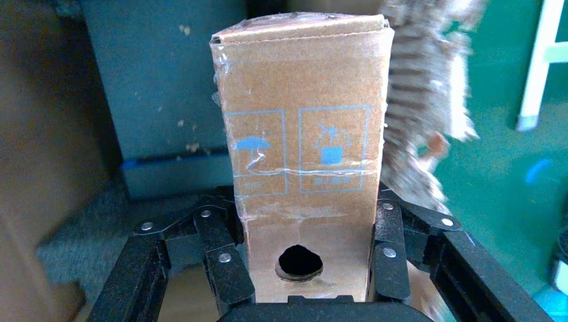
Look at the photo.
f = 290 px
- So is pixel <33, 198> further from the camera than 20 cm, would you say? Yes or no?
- Yes.
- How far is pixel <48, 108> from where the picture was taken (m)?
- Depth: 0.306 m.
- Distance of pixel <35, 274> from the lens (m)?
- Its depth is about 0.273 m.
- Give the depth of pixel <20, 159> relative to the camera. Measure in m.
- It's 0.270 m away.
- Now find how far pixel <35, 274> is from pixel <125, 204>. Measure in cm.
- I get 10.5 cm.
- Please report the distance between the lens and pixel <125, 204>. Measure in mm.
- About 353 mm.
